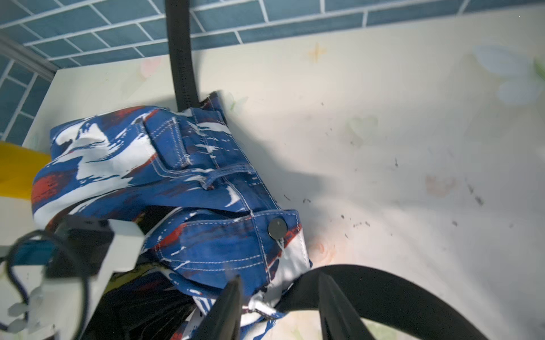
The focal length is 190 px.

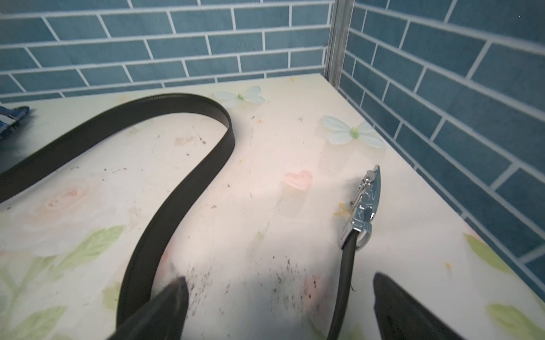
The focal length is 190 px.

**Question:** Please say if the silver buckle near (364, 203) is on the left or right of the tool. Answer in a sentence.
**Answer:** Aligning the TCP with the silver buckle near (364, 203) requires a shift to the right.

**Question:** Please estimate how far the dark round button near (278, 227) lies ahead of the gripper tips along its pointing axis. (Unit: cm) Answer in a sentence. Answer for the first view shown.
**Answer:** The remaining forward travel before the fingers are even with the dark round button near (278, 227) is 6 centimetres.

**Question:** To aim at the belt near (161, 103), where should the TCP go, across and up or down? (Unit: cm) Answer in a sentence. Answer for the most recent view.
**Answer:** Before approaching the belt near (161, 103), the arm must first move 21 centimetres to the left and 4 centimetres up.

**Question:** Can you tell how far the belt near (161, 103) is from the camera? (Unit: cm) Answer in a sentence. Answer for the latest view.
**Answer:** In camera coordinates, the belt near (161, 103) has a depth of 36 centimetres.

